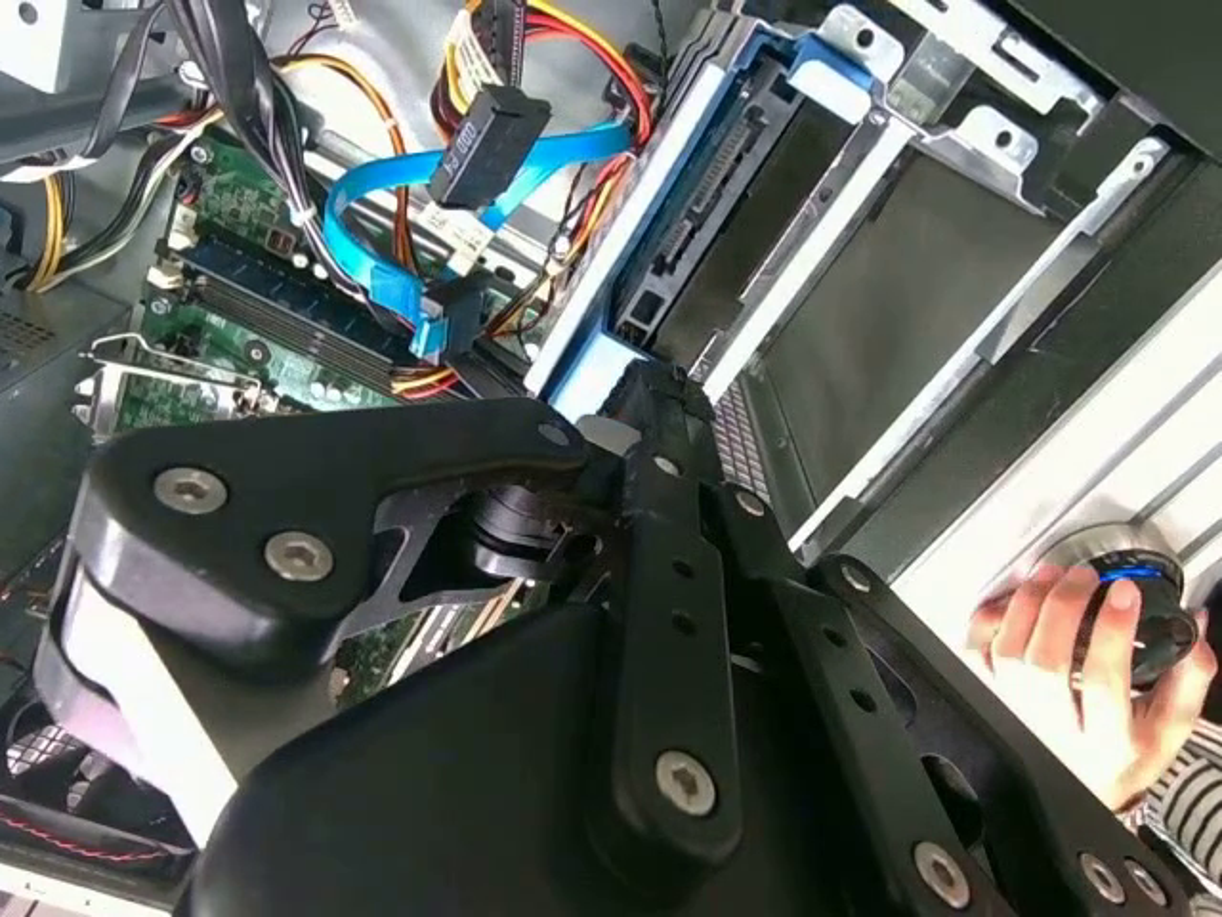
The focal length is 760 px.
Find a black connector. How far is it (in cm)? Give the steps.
Location: (503, 125)
Edges: (456, 207), (520, 93)
Apparent span = sqrt((520 - 456)^2 + (207 - 93)^2) = 131 px
Physical span ≈ 2.4 cm
Distance from the camera = focal length * physical span / apparent span = 760 * 2.4 / 131 = 13.9 cm
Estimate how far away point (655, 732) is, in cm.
6.6
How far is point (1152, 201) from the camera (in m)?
0.146
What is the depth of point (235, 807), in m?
0.053
